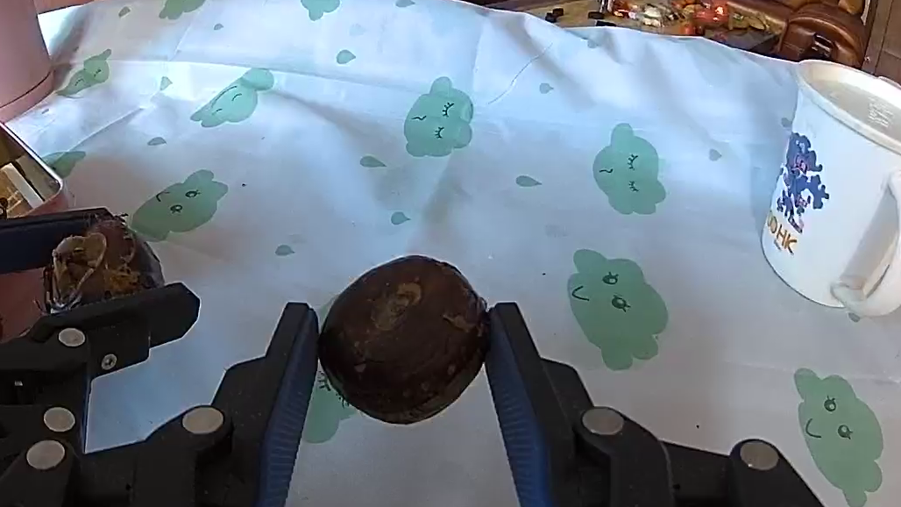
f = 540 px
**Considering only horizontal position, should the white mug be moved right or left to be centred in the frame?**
left

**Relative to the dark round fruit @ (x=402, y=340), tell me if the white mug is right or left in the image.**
right

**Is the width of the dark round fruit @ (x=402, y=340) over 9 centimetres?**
nope

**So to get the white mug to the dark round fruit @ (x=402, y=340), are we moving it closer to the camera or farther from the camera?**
closer

